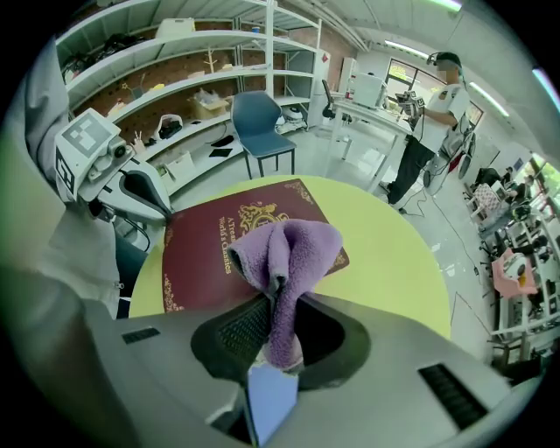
Can you tell how far the surface at <313, 135> is from the camera? Give it in metres.
2.13m
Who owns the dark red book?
The photo doesn't show who owns the book, so I can't tell.
Tell me the distance from the viewpoint to the purple cloth located at <284, 255>. Give it in metres.
0.10m
Which one is deeper in the image, the surface at <334, 208> or the surface at <318, 255>?
The surface at <334, 208>
The surface at <307, 110> and the surface at <300, 156>: which one is nearer to the camera?
The surface at <300, 156>
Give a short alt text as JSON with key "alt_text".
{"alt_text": "Wrist-camera view of a gripper over a round yellow surface with a dark red book, in a room with shelves and a blue chair"}
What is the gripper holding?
The gripper is holding a purple cloth.
